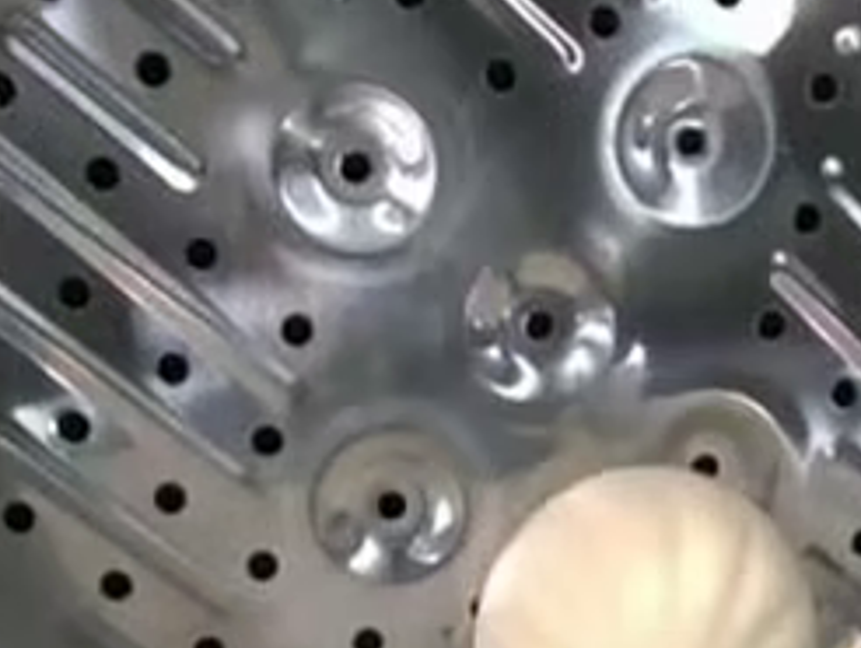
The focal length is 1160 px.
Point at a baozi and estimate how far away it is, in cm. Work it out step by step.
Location: (645, 639)
Endpoints: (474, 639), (820, 639)
Span in the image = 820 - 474 = 346 px
True span ≈ 7.3 cm
Distance = focal length * true span / span in the image = 1160 * 7.3 / 346 = 24.5 cm
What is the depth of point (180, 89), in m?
0.23
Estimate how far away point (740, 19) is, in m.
0.25
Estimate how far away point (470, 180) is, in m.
0.24
